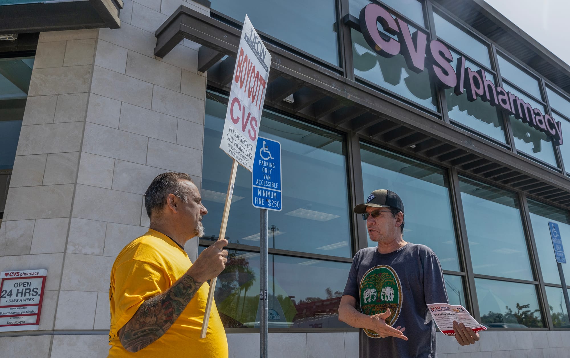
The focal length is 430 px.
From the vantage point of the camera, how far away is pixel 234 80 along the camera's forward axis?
2.70m

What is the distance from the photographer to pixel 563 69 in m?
12.5

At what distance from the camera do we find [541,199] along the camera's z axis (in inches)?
422

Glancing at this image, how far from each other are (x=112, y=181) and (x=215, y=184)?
132 cm

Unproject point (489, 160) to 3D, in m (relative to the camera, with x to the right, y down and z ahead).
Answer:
(4.00, -0.36, 8.44)

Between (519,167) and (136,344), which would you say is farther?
(519,167)

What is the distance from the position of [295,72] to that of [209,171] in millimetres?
1769

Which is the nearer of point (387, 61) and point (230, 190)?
point (230, 190)

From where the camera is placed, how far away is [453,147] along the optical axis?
313 inches

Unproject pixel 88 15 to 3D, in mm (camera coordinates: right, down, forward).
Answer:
(-2162, -1796, 4750)

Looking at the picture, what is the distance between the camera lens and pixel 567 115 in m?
13.0

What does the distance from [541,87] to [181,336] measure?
42.7 ft

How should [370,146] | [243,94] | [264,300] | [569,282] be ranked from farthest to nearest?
[569,282]
[370,146]
[264,300]
[243,94]

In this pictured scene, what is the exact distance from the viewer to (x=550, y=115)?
38.4 ft

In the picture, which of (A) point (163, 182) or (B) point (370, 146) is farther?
(B) point (370, 146)

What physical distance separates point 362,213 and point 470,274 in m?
5.49

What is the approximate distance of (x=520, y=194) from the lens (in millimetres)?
10039

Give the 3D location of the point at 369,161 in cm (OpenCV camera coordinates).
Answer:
(146, -29, 744)

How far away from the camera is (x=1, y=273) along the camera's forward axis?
4.02m

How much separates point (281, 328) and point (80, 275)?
96.4 inches

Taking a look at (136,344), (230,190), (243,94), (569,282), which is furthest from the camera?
(569,282)

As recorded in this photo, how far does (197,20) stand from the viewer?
499cm

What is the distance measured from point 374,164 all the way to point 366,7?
2769 mm
